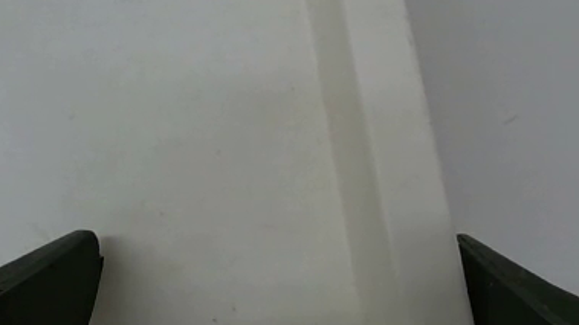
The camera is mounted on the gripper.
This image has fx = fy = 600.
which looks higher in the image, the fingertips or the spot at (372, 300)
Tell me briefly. In the image, the fingertips appear higher than the spot at (372, 300).
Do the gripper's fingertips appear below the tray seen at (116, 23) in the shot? Yes.
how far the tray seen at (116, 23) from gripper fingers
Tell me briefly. 7.7 cm in a straight line.
